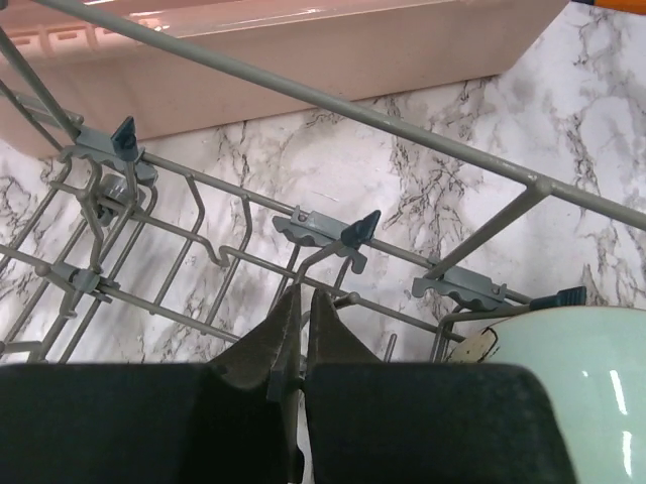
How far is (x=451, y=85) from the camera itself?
345 millimetres

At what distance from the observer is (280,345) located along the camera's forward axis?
0.297ft

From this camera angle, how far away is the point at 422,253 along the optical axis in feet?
0.929

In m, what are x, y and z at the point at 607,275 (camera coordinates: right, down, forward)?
(0.209, 0.021, 0.291)

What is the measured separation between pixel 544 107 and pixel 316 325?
343 mm

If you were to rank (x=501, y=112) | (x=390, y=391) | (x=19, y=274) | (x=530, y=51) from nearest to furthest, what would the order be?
1. (x=390, y=391)
2. (x=19, y=274)
3. (x=501, y=112)
4. (x=530, y=51)

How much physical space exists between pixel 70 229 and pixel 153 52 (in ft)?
0.448

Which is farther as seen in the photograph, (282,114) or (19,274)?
(282,114)

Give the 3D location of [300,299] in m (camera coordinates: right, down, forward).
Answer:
(-0.009, 0.018, 0.132)

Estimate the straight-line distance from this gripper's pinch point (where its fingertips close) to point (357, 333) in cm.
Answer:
11.9

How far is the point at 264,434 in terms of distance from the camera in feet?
0.194

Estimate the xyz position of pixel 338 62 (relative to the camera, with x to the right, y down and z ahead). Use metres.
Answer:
(0.008, -0.124, 0.263)

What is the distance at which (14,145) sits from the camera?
25.6cm

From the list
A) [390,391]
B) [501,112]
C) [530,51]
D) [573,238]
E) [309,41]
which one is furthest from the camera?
[530,51]

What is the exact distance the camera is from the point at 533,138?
33.2 centimetres

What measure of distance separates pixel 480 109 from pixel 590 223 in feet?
0.421

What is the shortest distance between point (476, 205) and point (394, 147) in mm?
78

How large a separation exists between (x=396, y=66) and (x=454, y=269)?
17.6 centimetres

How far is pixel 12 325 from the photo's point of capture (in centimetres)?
24.0

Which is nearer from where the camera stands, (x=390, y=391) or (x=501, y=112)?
(x=390, y=391)

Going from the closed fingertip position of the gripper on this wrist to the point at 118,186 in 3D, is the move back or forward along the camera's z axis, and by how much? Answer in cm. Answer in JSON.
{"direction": "forward", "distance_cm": 4.5}

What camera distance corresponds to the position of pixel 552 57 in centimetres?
37.0

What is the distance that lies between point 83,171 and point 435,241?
0.259m

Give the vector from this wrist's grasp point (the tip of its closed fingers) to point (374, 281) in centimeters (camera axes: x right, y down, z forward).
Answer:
(4.0, 0.5, 12.3)

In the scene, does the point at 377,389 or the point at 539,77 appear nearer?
the point at 377,389

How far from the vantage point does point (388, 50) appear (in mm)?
264

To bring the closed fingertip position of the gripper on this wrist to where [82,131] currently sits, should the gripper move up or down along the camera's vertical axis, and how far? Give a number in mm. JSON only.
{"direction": "up", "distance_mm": 69}
